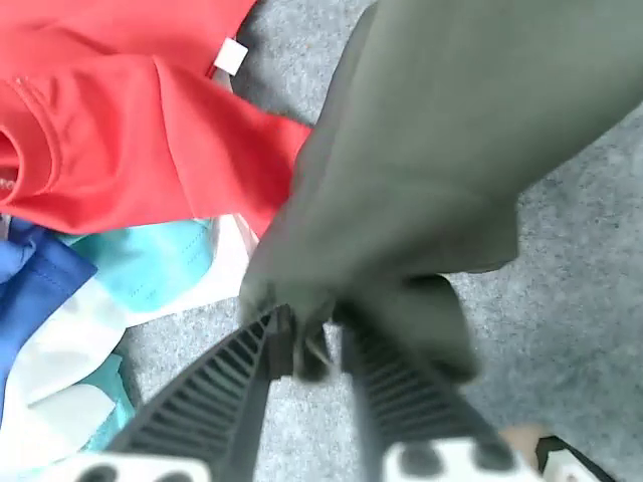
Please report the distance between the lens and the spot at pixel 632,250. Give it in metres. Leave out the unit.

0.221

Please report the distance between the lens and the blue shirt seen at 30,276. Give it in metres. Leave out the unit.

0.184

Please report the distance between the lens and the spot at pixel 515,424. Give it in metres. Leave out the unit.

0.236

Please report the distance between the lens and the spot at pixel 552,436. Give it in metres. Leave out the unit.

0.237

